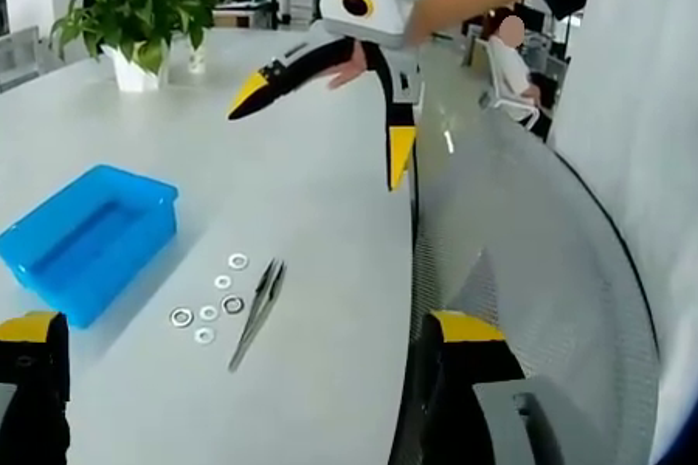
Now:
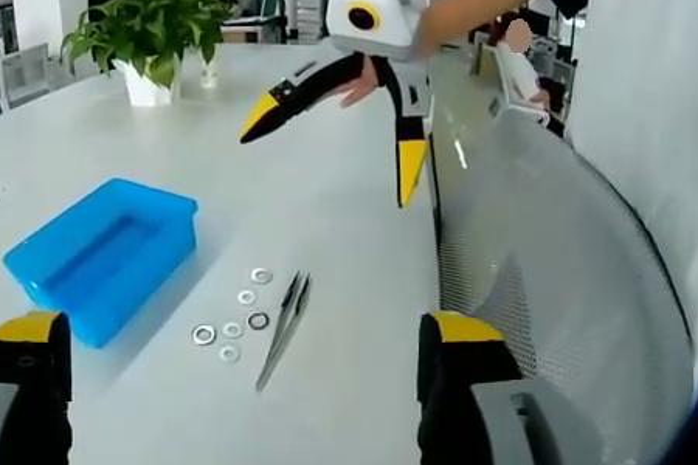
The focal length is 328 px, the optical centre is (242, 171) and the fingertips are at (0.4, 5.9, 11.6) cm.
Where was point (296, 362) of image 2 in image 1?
[269, 346]
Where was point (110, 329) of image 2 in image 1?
[94, 310]
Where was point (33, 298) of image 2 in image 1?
[21, 282]
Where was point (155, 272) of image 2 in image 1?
[137, 256]
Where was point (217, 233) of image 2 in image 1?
[197, 218]
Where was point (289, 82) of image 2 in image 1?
[279, 63]
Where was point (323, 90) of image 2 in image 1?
[312, 72]
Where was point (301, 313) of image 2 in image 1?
[275, 299]
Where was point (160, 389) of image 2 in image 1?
[140, 369]
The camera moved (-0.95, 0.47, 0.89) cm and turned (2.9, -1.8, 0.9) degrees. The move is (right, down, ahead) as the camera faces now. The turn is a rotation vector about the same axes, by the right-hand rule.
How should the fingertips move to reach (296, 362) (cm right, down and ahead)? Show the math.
Same point in image 1: (269, 346)
Lens distortion: too large to triangulate
Estimated depth ~ 21.1 cm
Right of the camera ~ 4.1 cm
Down from the camera ~ 14.1 cm
From the fingertips = (right, down, depth) - fingertips = (4.1, 14.1, 21.1) - (0.4, 5.9, 11.6) = (3.7, 8.2, 9.5) cm
Would closing now pinch that exact spot? no
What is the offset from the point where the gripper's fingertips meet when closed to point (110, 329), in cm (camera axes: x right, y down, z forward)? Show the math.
Same point in image 1: (94, 310)
Lens distortion: too large to triangulate
Estimated depth ~ 22.7 cm
Right of the camera ~ -10.6 cm
Down from the camera ~ 12.7 cm
From the fingertips = (right, down, depth) - fingertips = (-10.6, 12.7, 22.7) - (0.4, 5.9, 11.6) = (-11.0, 6.8, 11.1) cm
Would closing now pinch that exact spot? no
